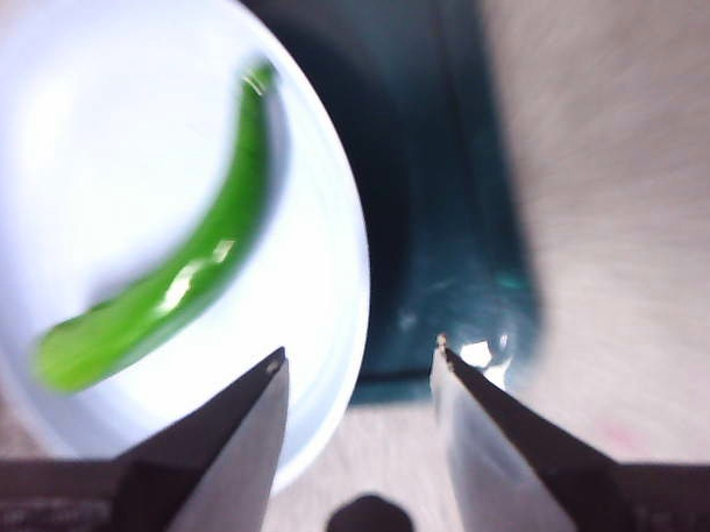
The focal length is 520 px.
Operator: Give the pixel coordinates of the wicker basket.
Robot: Not found.
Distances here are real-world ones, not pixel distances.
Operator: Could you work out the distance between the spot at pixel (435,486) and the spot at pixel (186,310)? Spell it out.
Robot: One hundred fourteen millimetres.
